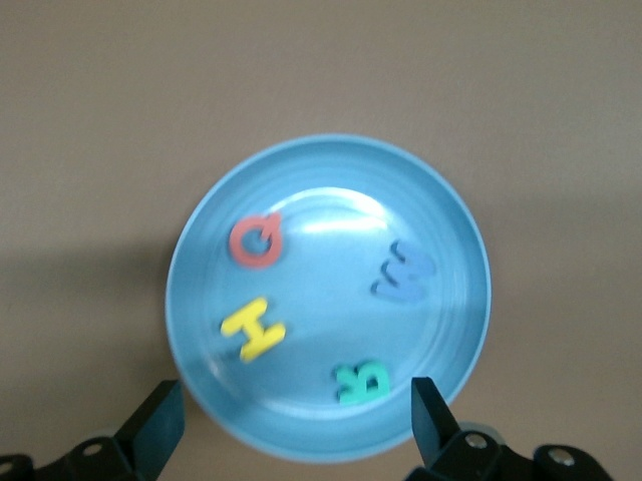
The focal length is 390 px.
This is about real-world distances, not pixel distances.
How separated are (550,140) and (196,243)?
0.820 ft

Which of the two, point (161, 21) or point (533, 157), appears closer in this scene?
point (161, 21)

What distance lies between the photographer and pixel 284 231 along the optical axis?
245 millimetres

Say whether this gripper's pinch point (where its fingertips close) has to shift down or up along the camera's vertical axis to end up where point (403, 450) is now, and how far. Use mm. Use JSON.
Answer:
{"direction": "down", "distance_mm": 86}

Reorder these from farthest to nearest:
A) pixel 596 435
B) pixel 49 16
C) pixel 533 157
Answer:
pixel 596 435 → pixel 533 157 → pixel 49 16

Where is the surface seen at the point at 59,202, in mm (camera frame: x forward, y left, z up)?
(229, 157, 23)

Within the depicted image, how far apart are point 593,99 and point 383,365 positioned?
241 millimetres

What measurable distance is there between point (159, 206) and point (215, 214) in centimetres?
3.9

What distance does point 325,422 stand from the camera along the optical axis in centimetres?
24.9

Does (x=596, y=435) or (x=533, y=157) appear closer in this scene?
(x=533, y=157)

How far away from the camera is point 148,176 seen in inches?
9.27

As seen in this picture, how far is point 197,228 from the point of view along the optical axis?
22.0cm

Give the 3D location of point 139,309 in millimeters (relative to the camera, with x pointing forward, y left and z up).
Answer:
(239, 113, -41)

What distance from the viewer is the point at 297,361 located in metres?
0.249

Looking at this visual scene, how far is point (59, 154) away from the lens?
228 millimetres

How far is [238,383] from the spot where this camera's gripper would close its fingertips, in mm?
92

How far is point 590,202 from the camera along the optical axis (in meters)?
0.280

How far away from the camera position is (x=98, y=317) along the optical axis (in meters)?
0.236

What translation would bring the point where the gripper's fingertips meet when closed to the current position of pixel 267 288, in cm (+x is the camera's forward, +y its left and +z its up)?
(8.1, 2.4, 3.1)

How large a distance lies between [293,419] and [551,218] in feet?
0.741

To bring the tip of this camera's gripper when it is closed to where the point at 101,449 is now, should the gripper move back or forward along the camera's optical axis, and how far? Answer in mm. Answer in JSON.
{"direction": "back", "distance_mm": 61}

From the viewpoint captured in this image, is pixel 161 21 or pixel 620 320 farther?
pixel 620 320

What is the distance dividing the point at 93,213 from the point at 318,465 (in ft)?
0.715

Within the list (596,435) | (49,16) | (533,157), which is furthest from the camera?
(596,435)

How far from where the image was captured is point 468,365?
0.803 feet

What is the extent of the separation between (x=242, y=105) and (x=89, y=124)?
0.297 ft

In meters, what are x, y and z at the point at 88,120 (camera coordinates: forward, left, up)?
(0.229, 0.139, 0.072)
